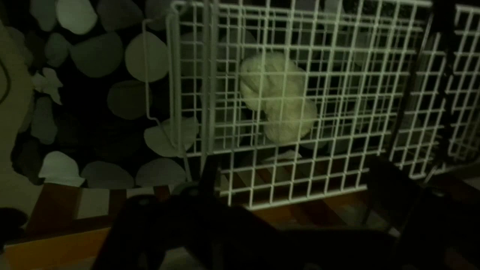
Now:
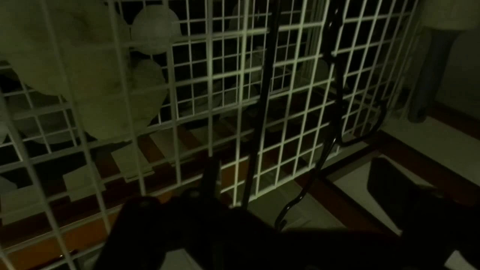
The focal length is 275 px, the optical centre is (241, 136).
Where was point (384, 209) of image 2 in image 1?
on the gripper
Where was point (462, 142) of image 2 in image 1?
out of view
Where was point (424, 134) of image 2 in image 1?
out of view
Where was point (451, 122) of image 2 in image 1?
out of view
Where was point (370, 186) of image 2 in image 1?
on the gripper
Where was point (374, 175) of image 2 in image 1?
on the gripper
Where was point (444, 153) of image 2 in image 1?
out of view
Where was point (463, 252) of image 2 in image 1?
on the gripper
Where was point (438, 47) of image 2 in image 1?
out of view
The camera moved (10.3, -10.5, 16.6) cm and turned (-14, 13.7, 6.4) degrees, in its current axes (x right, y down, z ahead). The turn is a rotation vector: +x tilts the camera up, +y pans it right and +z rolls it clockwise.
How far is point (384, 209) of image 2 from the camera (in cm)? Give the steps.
Match in image 1: it moves with the camera, so can't triangulate
Depth ≈ 14.4 cm
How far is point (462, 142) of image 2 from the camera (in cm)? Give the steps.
Match in image 1: out of view, so can't triangulate
Depth ≈ 91.7 cm
